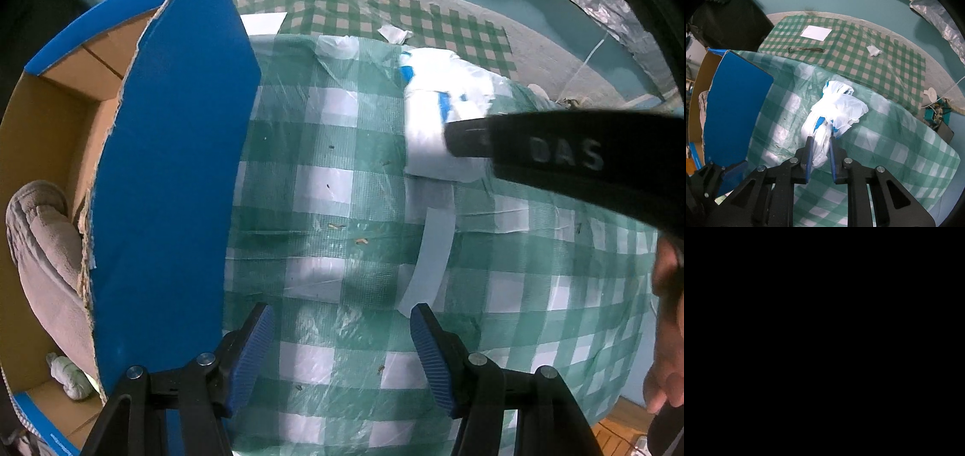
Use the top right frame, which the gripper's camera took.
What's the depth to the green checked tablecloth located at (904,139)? About 132 mm
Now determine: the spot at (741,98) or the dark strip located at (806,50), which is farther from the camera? The dark strip located at (806,50)
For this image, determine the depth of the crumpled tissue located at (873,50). About 462 mm
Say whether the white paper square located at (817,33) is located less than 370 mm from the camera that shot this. No
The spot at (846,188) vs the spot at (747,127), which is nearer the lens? The spot at (846,188)
